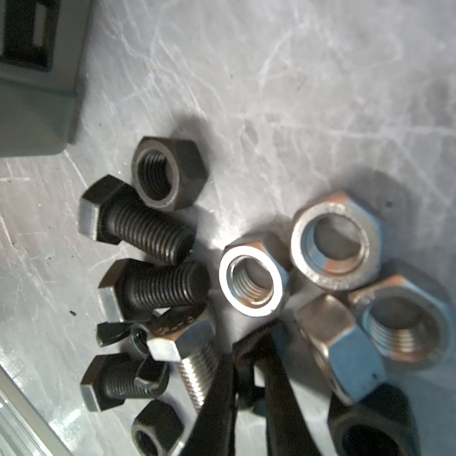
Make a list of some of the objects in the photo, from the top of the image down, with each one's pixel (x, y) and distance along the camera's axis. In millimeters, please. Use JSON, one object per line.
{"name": "black hex nut", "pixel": [169, 174], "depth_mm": 103}
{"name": "black hex bolt", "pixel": [111, 211], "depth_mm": 96}
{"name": "silver hex nut", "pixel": [327, 272], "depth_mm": 73}
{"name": "black hex bolt", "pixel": [130, 289], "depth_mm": 100}
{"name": "silver hex nut", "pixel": [251, 297], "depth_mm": 88}
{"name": "silver hex nut", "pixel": [407, 314], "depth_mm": 73}
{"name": "silver hex nut", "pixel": [352, 365], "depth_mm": 61}
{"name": "black hex bolt", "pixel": [110, 380], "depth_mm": 126}
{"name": "black hex nut", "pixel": [383, 423], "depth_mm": 71}
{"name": "black hex nut", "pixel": [157, 429], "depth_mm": 125}

